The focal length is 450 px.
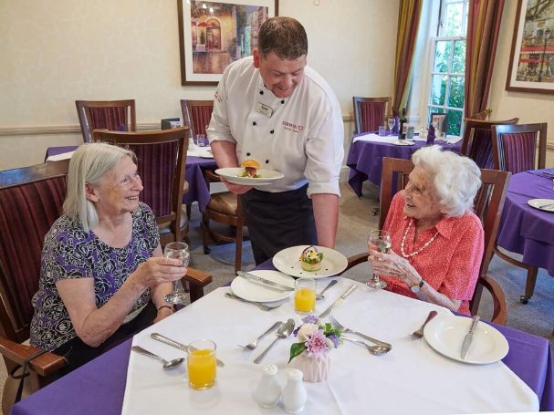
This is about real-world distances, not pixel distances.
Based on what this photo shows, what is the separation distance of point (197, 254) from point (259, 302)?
2.34m

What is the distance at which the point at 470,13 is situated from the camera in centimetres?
454

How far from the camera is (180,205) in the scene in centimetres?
266

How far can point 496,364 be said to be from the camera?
1.04m

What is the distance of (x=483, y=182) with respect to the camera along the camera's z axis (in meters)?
1.71

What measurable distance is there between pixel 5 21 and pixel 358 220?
3580 millimetres

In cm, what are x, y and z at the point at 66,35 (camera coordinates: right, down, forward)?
(-190, -155, 403)

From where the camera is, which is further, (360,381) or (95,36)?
(95,36)

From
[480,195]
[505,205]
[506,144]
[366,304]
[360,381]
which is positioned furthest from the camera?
[506,144]

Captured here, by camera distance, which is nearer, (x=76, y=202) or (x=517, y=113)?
(x=76, y=202)

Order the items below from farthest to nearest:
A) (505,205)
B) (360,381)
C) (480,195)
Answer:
1. (505,205)
2. (480,195)
3. (360,381)

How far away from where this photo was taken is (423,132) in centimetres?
463

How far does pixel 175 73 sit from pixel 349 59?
216cm

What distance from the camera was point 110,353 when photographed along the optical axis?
42.7 inches

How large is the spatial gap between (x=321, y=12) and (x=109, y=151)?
14.2 ft

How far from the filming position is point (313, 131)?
179 cm

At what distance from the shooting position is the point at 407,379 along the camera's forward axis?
3.25ft

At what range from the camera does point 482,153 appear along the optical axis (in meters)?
3.55

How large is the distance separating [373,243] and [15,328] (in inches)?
47.0

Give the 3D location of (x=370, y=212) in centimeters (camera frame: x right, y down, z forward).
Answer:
(96, 5, 464)

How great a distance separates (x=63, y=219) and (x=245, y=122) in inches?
35.1

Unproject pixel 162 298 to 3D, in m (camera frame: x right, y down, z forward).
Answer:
(-0.41, 0.33, 1.61)

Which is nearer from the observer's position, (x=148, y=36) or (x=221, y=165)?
(x=221, y=165)
